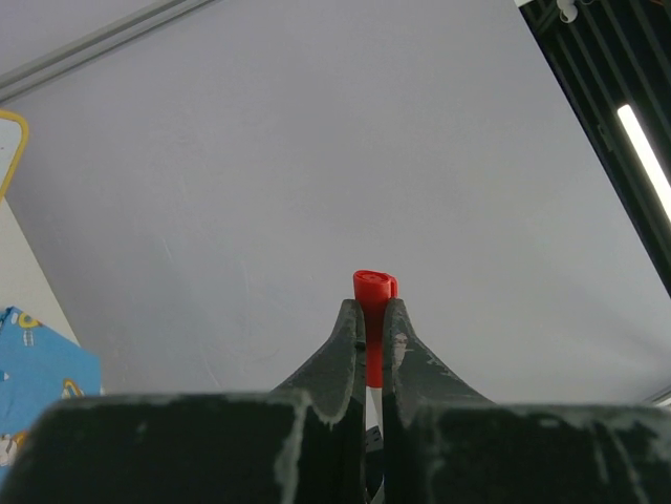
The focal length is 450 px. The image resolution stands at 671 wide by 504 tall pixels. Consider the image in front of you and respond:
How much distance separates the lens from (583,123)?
2604 mm

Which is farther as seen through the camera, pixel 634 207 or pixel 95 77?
pixel 634 207

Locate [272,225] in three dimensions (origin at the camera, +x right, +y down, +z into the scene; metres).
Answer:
(-0.110, -0.047, 0.819)

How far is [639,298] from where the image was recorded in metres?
0.78

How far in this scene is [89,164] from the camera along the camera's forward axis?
2.757 feet

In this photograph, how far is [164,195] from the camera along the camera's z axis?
83.1cm

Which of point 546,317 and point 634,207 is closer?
point 546,317

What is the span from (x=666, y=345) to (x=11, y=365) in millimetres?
1025

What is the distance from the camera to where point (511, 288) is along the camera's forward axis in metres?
0.79

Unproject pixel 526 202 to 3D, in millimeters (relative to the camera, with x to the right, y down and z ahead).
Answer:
(348, -91, 793)

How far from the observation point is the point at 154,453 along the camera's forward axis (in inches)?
1.28

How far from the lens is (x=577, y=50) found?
2416 millimetres

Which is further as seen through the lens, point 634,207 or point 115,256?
point 634,207

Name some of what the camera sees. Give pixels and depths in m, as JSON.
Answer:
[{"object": "red cap", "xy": [375, 299], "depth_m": 0.136}]

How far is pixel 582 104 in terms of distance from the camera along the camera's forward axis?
2.56 metres

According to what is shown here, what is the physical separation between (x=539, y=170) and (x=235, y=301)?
59.6 cm

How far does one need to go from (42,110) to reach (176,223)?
30.7 centimetres

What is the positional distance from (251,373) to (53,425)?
815 millimetres
